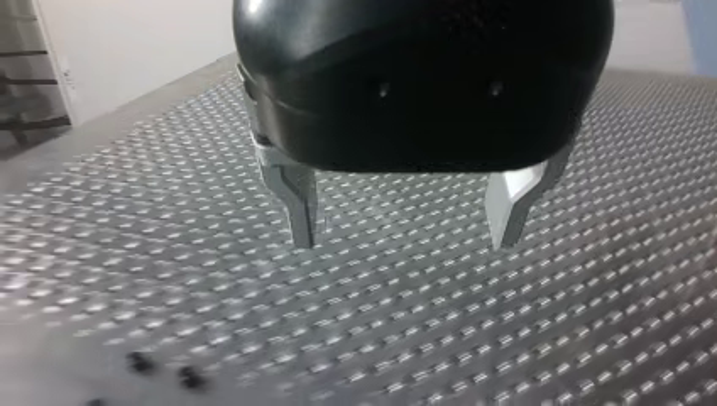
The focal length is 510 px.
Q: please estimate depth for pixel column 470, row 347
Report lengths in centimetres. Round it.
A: 28 cm
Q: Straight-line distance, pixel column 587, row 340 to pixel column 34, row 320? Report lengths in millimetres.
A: 310 mm
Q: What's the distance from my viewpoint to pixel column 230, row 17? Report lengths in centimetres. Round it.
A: 135 cm
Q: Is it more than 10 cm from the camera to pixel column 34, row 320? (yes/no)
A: Yes
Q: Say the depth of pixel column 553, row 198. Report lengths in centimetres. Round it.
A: 42 cm
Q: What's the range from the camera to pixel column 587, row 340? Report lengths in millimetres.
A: 284 mm
